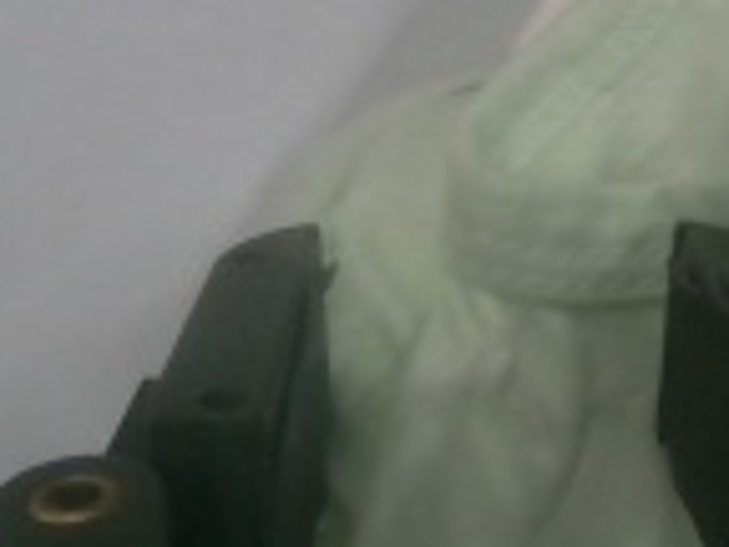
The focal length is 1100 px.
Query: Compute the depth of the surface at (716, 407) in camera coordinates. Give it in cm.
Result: 8 cm
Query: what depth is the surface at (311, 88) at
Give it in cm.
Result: 16 cm
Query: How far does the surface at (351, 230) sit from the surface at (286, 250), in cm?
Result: 2 cm
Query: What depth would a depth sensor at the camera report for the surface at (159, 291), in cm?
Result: 14 cm
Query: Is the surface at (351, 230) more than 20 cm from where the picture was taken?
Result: No
